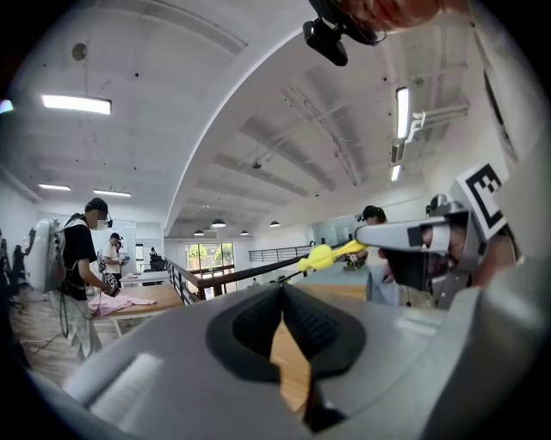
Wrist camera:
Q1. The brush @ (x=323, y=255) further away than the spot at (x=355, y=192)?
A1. no

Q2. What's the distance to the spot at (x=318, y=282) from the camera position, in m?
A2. 1.388 m

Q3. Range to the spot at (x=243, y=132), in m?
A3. 2.249 m

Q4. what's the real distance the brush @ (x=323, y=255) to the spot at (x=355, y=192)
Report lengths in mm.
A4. 6215 mm

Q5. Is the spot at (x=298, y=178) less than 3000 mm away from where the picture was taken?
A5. no

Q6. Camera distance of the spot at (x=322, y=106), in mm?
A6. 1806 mm

